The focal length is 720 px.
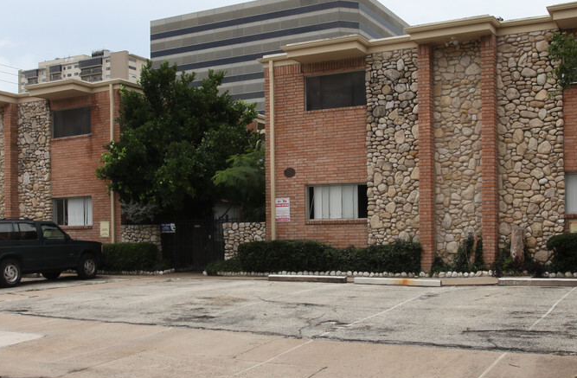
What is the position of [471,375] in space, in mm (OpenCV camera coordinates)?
(2058, 2081, 8145)

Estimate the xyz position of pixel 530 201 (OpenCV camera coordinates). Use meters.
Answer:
(6.06, 0.32, 17.79)

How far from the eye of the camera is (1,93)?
90.5 ft

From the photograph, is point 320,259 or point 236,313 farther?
point 320,259

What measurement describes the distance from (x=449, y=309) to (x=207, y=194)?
12824 millimetres

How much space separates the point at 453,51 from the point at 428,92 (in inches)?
51.5

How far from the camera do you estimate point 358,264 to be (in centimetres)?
1937

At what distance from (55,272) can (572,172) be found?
1469cm

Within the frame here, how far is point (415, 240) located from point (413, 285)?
2.42 metres

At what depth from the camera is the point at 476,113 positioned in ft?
60.4

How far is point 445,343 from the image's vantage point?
9.74m

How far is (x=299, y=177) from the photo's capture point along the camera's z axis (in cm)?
2122

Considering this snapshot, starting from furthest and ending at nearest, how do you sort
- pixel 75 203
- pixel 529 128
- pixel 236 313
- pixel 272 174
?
1. pixel 75 203
2. pixel 272 174
3. pixel 529 128
4. pixel 236 313

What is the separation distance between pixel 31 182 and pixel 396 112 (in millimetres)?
15213

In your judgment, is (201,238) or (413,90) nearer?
(413,90)

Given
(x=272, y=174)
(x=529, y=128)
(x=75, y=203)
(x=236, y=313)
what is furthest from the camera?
(x=75, y=203)

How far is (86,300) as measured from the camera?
15405 mm

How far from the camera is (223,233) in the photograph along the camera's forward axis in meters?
23.6

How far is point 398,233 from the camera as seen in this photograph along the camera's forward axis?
64.0 ft

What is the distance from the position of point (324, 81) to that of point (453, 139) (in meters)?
4.36

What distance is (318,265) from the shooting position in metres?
19.9

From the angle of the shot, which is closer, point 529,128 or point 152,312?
point 152,312

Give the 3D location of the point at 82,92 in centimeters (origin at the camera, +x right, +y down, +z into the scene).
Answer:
(-742, -348, 2589)
